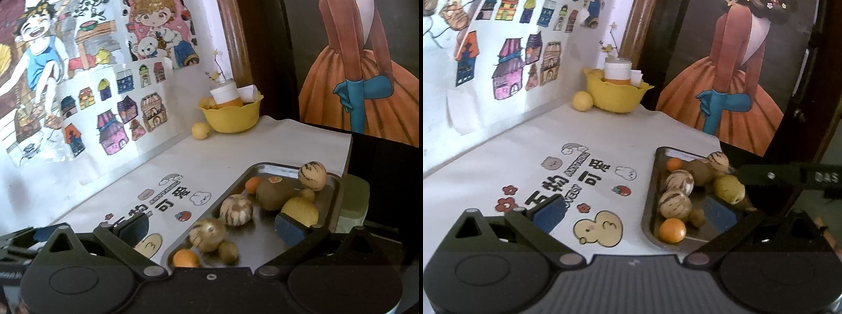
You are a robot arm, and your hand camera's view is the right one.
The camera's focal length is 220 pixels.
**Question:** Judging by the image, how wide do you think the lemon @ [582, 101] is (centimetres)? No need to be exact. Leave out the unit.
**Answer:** 6

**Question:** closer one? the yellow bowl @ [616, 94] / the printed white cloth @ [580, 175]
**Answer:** printed white cloth

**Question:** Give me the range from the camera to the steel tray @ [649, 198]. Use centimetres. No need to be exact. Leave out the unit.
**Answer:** 33

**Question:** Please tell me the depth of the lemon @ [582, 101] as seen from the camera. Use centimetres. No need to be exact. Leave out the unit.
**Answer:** 57

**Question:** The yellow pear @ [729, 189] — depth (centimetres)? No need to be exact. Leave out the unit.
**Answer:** 35

